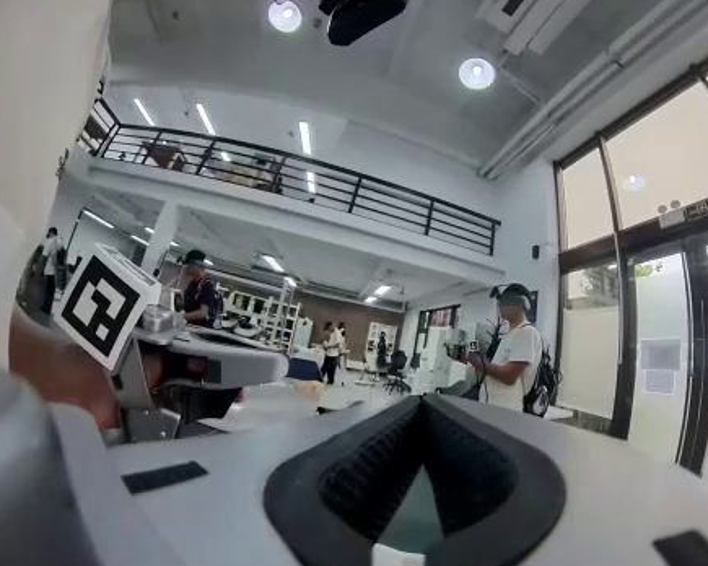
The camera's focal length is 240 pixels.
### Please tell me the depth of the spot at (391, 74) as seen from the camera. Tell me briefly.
Close to 12.2 feet.

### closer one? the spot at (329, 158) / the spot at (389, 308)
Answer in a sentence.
The spot at (329, 158) is the nearer one.

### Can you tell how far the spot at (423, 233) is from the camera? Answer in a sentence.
I'd say 12.6 feet.

